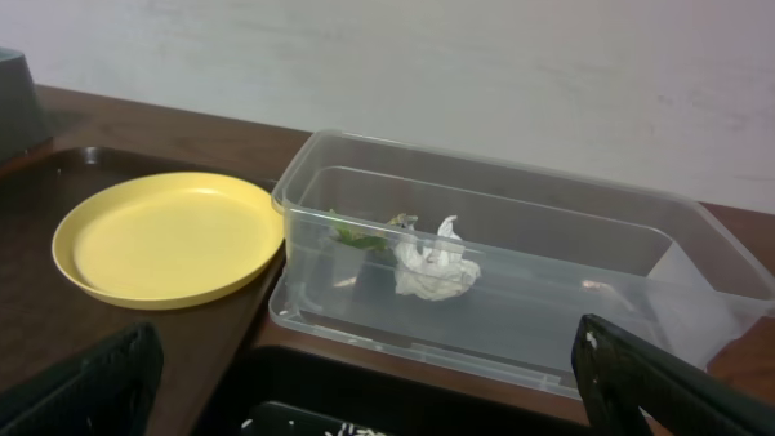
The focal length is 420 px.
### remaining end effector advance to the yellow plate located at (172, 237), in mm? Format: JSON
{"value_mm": 252}

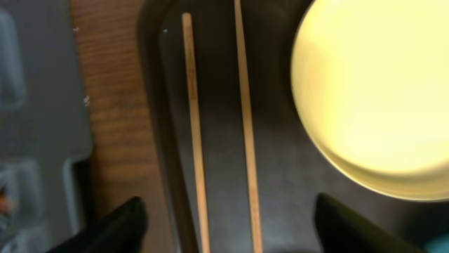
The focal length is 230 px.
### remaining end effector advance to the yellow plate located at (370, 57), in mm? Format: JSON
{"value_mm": 123}

